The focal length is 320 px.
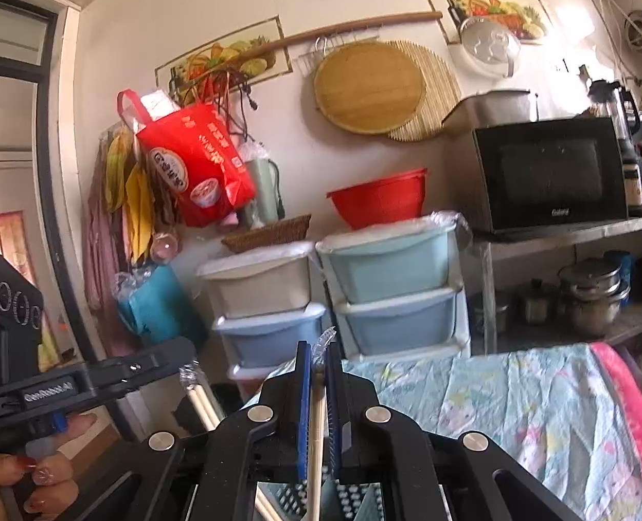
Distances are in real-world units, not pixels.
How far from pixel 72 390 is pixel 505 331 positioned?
110.5 centimetres

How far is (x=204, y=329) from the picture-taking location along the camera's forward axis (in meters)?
1.229

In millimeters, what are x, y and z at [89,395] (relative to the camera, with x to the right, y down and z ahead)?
(-110, 63, 111)

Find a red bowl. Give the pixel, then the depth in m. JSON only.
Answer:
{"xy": [379, 202], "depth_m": 0.748}

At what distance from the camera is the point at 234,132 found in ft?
3.515

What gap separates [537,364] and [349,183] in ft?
2.628

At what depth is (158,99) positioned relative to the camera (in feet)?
2.673

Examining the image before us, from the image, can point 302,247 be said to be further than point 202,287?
No

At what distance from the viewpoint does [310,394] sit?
4.16 inches

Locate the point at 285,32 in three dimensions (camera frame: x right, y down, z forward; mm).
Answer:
(-134, -883, 984)

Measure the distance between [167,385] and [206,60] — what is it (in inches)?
57.75

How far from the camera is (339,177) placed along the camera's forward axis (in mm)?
1059

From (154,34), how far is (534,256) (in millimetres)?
1901

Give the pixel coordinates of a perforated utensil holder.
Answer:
(356, 507)

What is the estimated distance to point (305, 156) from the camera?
106.4cm

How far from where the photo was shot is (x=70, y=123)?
3.765ft

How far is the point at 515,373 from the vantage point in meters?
0.495

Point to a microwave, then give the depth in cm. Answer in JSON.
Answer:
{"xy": [549, 176], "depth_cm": 57.8}

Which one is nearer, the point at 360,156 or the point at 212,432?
the point at 212,432

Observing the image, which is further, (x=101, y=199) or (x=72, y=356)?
(x=72, y=356)
